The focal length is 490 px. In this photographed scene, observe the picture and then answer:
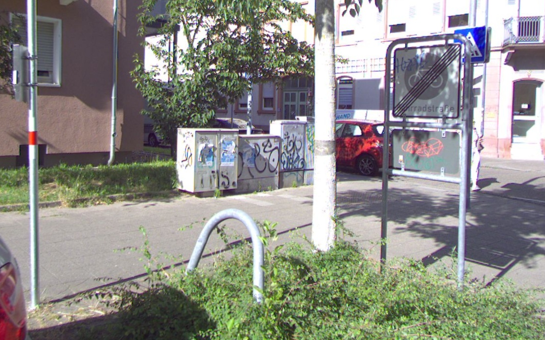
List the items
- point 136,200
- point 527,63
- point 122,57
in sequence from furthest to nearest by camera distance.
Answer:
point 527,63 → point 122,57 → point 136,200

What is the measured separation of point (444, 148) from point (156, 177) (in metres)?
16.3

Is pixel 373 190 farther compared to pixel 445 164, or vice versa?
pixel 445 164

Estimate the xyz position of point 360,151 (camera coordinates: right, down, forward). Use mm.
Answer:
(2390, -523, 13986)

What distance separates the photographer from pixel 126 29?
10869 millimetres

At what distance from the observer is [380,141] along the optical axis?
1366 centimetres

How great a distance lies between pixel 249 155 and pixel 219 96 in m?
1.60

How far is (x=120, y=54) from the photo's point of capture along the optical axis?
1082cm

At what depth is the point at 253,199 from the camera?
8.20m

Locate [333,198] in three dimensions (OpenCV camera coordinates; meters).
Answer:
(1.03, 0.47, 8.81)

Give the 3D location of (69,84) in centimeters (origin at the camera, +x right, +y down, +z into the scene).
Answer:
(-439, -176, 1004)

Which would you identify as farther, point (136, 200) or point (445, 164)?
point (445, 164)

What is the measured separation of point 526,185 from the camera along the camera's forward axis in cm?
1238

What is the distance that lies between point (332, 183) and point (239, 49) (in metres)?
3.47

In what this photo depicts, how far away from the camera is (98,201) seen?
7.19 m

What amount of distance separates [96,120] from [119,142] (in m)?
0.77

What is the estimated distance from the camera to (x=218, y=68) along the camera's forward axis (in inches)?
397

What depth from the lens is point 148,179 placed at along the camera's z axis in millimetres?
8822

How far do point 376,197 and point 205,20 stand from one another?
4.56m

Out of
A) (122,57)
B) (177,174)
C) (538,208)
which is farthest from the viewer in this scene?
(122,57)

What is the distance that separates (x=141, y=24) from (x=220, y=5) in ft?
24.9

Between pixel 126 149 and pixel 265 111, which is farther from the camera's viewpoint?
pixel 265 111

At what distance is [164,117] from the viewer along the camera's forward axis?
9.75 metres
